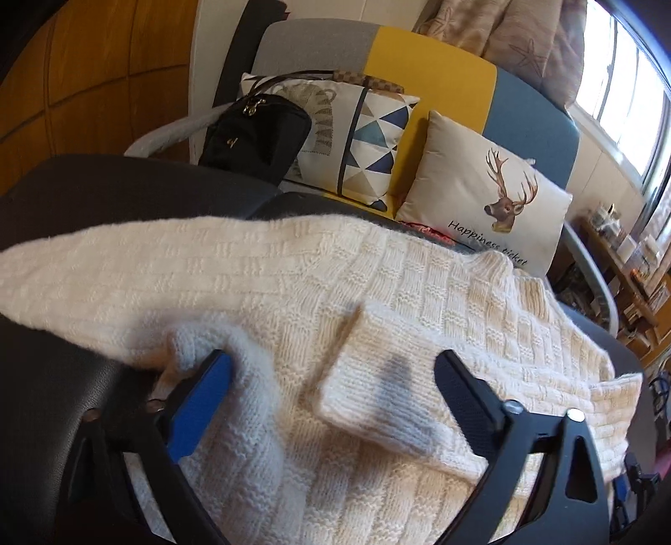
**Distance from pixel (286, 321) to pixel (422, 408), in cm? Roughly is fine.**
9 cm

**how far away is pixel (486, 127) from pixel (474, 118)
(in cm) Roughly is fine.**
4 cm

**Hey, which is nearer the camera, pixel (286, 321) or pixel (474, 118)?**
Pixel (286, 321)

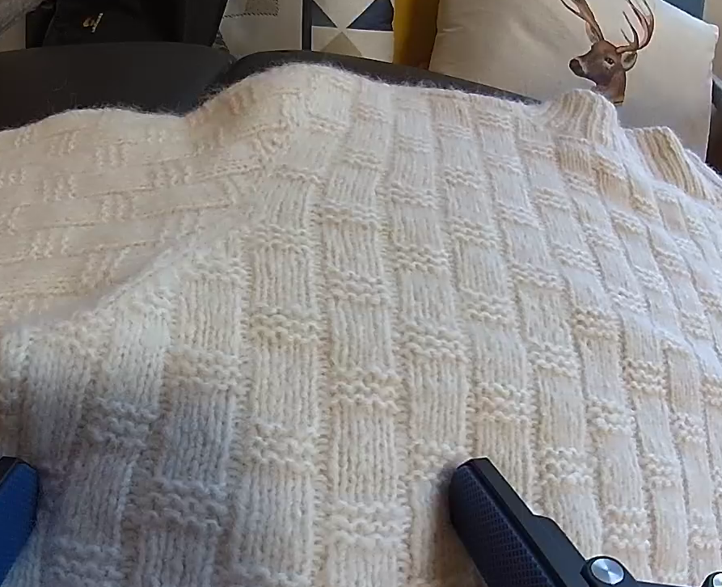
**Distance from pixel (453, 431) to pixel (570, 416), in cm? Roughly is fine.**
4 cm

**how far away is pixel (498, 83) from pixel (474, 491)
(in cm) Roughly is fine.**
65 cm

**Hey, which is nearer the camera, pixel (474, 491) or pixel (498, 83)?**
Pixel (474, 491)

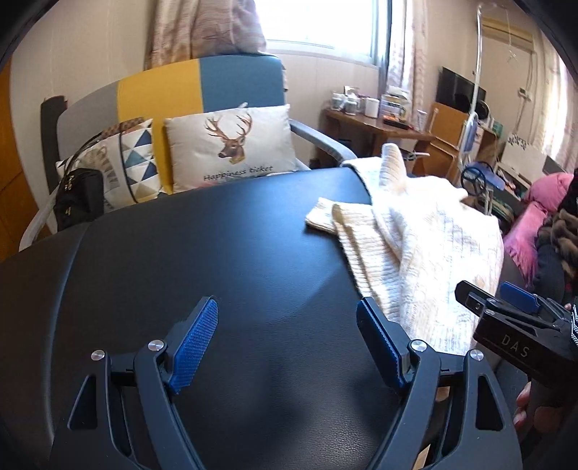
**Distance from pixel (281, 226) to pixel (395, 311), in cm? Roughly is fine.**
20 cm

**how far away is pixel (215, 423) from pixel (300, 426)
(in cm) Roughly is fine.**
7 cm

**Hey, which is nearer the camera, pixel (281, 226) or pixel (314, 65)?**
Pixel (281, 226)

